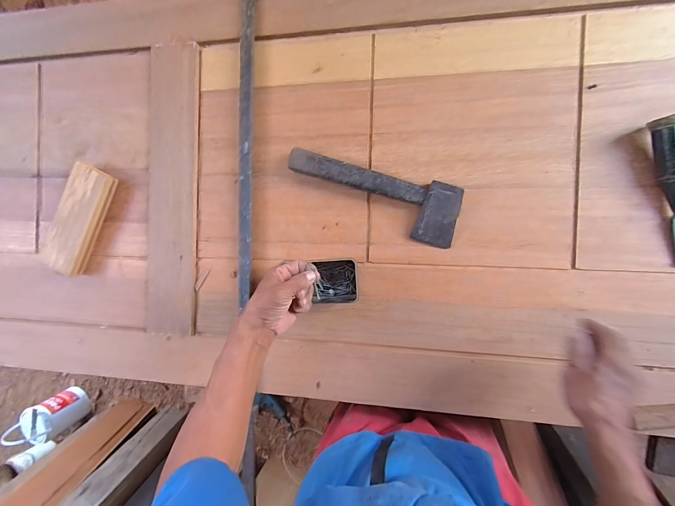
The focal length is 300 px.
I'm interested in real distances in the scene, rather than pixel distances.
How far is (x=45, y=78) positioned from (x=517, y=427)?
1608 millimetres

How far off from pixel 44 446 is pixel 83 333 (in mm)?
1552

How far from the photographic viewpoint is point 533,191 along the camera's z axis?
527 millimetres

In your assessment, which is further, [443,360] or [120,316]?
[120,316]

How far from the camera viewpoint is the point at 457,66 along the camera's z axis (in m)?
0.533

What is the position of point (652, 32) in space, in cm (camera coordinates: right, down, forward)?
(49.9, -34.9, 47.4)

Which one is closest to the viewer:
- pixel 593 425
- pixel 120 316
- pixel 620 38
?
pixel 593 425

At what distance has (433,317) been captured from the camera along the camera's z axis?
21.90 inches

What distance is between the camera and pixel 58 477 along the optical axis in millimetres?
1105

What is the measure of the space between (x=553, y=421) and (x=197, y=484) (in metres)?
0.544

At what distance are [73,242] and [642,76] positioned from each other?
1.095 m

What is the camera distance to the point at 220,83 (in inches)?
24.98

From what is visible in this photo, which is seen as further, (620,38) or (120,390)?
(120,390)

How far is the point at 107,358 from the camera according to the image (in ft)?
2.207

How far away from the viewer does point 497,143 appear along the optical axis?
0.528 metres

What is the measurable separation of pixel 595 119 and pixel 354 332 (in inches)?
21.55

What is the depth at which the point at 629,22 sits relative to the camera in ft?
1.581

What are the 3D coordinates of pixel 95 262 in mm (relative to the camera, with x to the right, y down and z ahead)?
(-547, 22, 682)

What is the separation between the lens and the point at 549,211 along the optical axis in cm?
52.4

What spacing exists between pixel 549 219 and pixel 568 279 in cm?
10.7

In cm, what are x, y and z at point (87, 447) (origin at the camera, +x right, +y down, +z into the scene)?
(-102.9, 80.3, 123.9)

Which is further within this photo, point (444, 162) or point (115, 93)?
point (115, 93)

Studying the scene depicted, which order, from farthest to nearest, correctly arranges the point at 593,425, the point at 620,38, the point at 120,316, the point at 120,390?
the point at 120,390, the point at 120,316, the point at 620,38, the point at 593,425
